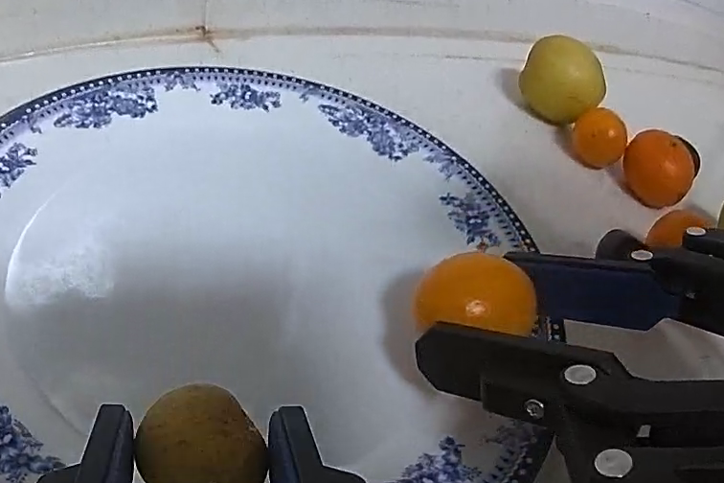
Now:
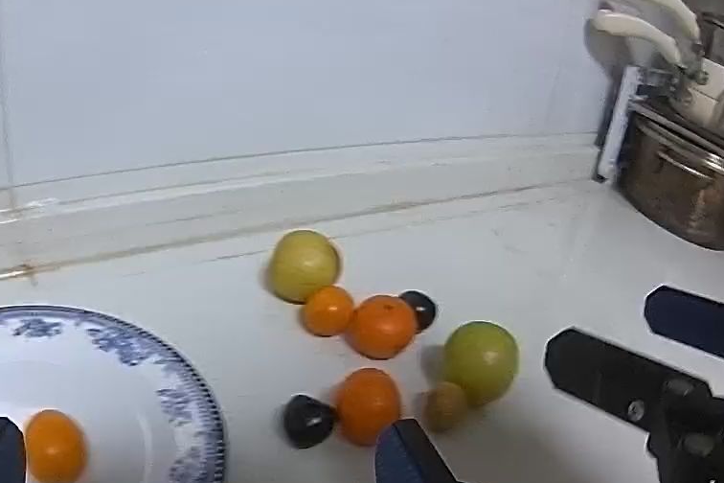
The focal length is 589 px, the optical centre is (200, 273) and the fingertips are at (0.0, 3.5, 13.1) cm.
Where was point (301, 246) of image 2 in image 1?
[568, 52]
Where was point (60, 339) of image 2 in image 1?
[281, 114]
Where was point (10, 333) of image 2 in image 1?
[205, 100]
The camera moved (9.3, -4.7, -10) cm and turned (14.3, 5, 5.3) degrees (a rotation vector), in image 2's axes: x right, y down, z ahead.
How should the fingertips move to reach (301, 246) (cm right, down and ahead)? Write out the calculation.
Same point in image 1: (568, 52)
Lens distortion: too large to triangulate
Depth ≈ 38.5 cm
Right of the camera = (x − centre x) × depth ÷ focal length = (301 − 200) × 38.5 ÷ 589 = 6.6 cm
Down from the camera = (y − centre y) × depth ÷ focal length = (246 − 273) × 38.5 ÷ 589 = -1.8 cm
Offset = (right, down, depth) − fingertips = (6.6, -1.8, 38.5) − (0.0, 3.5, 13.1) = (6.6, -5.3, 25.4) cm
Between the fingers? no
